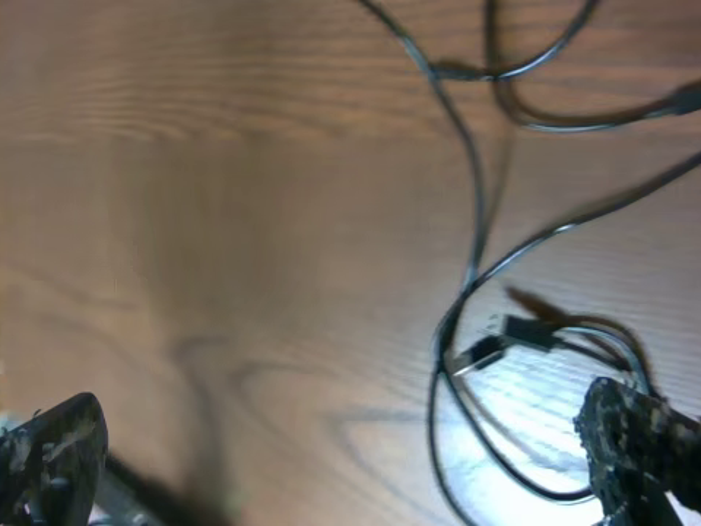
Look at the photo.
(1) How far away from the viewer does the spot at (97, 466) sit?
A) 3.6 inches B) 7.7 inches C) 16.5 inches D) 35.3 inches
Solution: A)
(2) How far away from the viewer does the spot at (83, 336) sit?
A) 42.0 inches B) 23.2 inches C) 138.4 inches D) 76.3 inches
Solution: B)
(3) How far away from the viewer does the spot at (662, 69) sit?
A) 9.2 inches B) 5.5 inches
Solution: A)
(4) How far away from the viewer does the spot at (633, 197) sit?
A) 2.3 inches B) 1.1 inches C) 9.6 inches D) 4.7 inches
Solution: C)
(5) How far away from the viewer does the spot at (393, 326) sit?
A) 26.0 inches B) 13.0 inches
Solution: B)
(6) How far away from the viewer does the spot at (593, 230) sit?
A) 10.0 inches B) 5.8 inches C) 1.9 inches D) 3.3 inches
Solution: A)
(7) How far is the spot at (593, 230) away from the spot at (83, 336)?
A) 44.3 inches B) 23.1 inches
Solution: B)
